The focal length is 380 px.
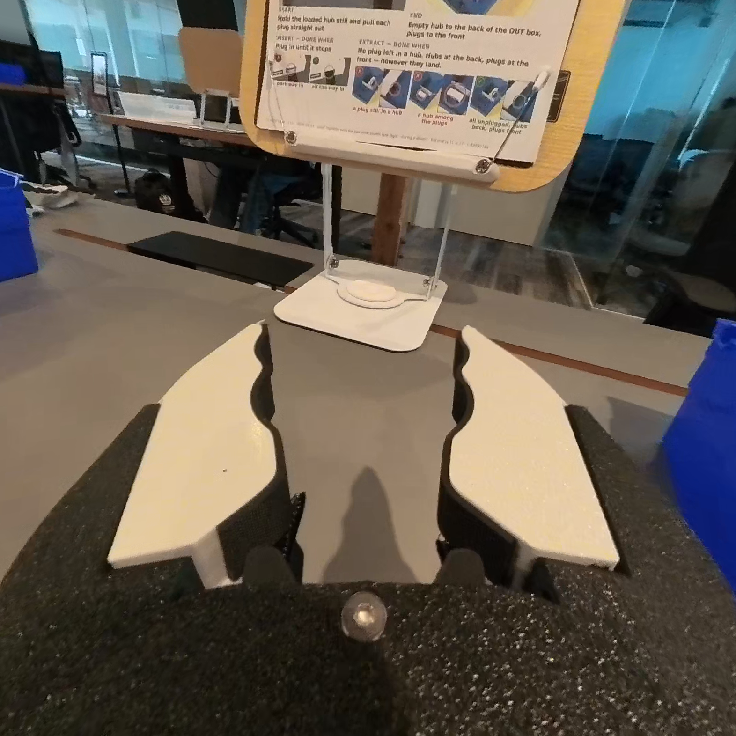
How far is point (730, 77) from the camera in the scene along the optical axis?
2.85 m

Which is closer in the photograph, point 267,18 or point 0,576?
point 0,576

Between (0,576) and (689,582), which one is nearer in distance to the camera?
(689,582)

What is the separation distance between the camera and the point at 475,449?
0.08 m

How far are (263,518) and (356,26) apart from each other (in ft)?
1.45

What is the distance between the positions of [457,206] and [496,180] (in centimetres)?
356.3

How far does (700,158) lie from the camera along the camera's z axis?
2710mm

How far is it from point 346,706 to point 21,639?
0.04m

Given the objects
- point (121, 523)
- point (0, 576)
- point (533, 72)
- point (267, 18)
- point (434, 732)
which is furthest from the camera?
point (267, 18)

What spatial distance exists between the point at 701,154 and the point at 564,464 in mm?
3882

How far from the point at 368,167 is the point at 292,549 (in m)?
0.35

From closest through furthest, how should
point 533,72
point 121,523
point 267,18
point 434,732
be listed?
1. point 434,732
2. point 121,523
3. point 533,72
4. point 267,18

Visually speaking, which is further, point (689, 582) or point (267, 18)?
point (267, 18)

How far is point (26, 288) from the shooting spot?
1.299ft

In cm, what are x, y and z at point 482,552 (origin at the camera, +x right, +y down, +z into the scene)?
(2.1, 3.3, 6.9)

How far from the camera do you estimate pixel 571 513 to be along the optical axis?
66 millimetres

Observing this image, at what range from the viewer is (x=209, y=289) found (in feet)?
1.45

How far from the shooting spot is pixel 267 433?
0.08 metres

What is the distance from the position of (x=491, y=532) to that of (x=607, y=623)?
1.8 centimetres

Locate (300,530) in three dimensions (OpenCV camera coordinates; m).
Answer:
(-0.037, 0.089, 0.210)

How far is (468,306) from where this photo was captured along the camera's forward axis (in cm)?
48.5

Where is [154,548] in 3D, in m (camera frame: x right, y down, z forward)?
(-0.034, 0.029, 0.061)

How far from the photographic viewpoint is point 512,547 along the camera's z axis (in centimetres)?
6.3
